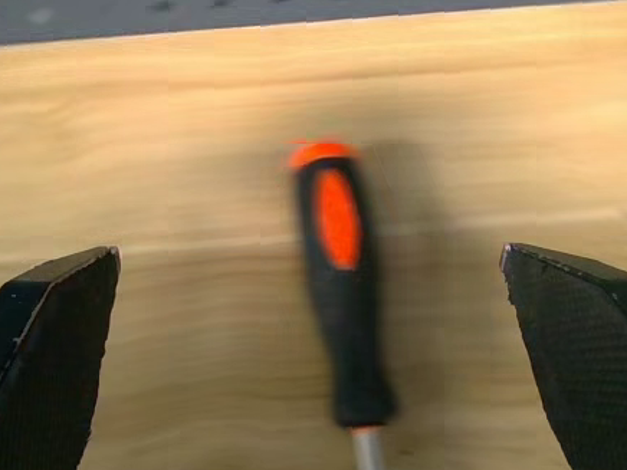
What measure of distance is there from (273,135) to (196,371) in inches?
3.19

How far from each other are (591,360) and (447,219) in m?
0.10

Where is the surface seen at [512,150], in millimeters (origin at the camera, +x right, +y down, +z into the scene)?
(63, -27, 187)

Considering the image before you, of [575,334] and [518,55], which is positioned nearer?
[575,334]

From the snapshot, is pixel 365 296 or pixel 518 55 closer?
pixel 365 296

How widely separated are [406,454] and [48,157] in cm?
14.3

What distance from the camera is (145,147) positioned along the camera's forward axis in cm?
18.4

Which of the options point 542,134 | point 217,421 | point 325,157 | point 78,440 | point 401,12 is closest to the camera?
point 78,440

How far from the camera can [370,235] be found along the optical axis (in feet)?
0.53

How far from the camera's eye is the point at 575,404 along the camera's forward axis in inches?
3.35

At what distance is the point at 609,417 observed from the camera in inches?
3.04

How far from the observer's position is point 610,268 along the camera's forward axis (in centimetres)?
8.7

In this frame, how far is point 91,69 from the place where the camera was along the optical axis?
199mm

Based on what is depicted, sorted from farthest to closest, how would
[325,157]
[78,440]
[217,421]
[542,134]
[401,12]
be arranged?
1. [401,12]
2. [542,134]
3. [325,157]
4. [217,421]
5. [78,440]

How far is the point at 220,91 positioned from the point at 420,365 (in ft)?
0.37

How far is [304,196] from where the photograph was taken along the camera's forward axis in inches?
6.45

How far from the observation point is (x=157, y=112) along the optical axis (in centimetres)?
19.1

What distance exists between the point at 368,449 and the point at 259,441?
0.087 feet

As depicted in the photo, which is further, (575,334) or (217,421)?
(217,421)

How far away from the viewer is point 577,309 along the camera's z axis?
0.08 meters

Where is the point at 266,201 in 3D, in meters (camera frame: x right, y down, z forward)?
(-0.015, -0.010, 0.173)

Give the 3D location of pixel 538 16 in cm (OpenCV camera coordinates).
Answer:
(8.3, -8.2, 21.5)

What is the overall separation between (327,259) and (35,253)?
0.291ft
